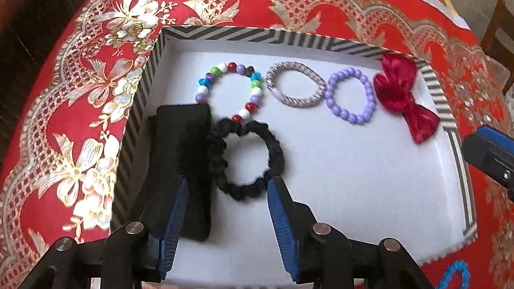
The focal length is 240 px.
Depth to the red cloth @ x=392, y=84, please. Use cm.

Somewhere near 21.7 centimetres.

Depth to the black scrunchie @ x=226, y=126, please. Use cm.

Somewhere near 18.8 centimetres.

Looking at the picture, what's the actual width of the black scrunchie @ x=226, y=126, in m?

Looks like 0.060 metres.

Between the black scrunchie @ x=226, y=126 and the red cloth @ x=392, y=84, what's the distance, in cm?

18.8 centimetres or so.

